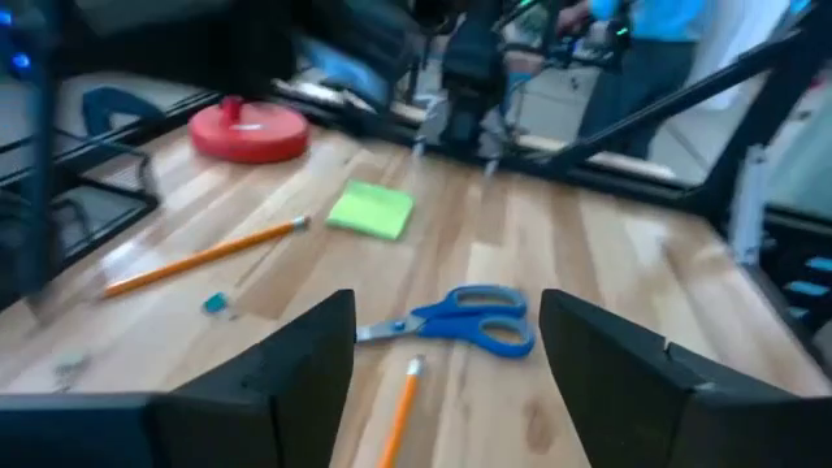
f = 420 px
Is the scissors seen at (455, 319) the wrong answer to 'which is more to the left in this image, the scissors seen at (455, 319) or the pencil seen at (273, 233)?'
yes
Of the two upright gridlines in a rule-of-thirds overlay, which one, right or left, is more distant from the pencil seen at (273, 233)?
right
